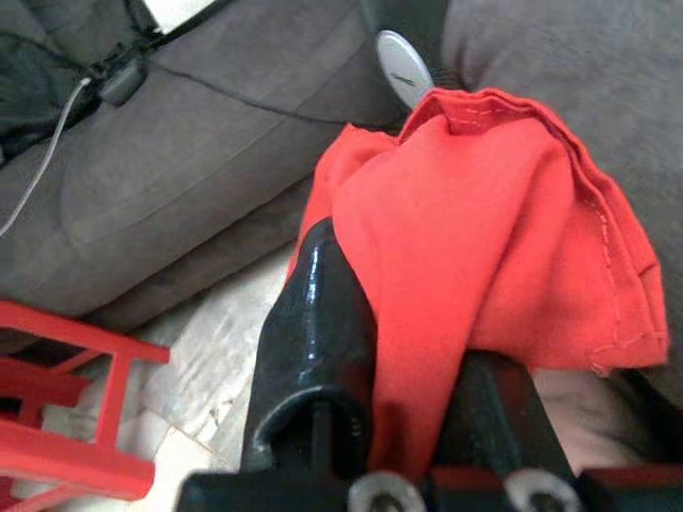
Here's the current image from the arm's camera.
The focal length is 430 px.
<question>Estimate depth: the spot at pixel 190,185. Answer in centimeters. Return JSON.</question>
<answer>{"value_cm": 71.2}</answer>
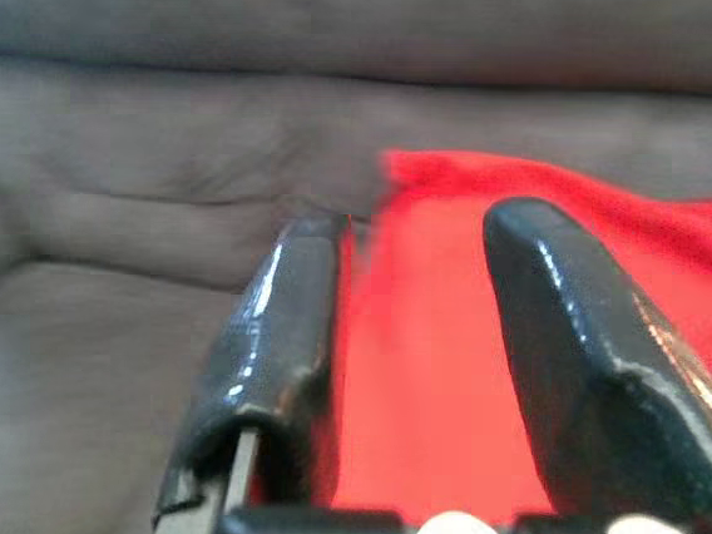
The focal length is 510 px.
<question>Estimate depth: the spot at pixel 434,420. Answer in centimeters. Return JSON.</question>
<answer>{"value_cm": 36.3}</answer>
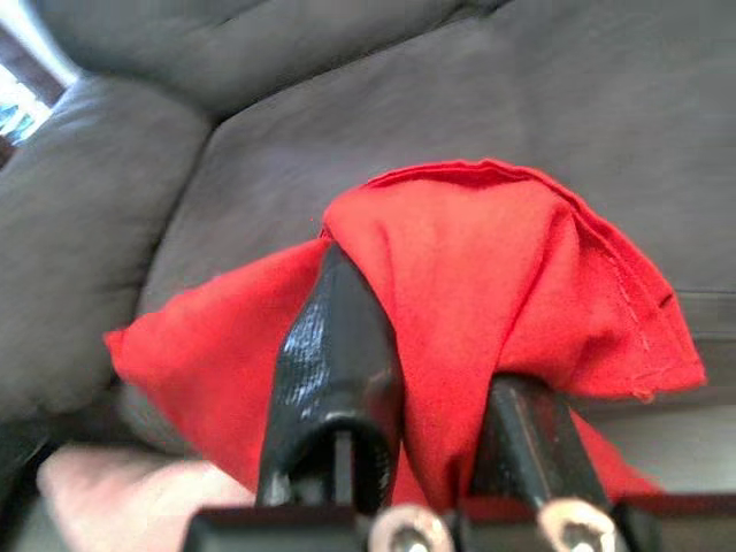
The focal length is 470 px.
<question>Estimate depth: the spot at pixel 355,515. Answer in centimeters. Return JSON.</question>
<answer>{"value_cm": 5.3}</answer>
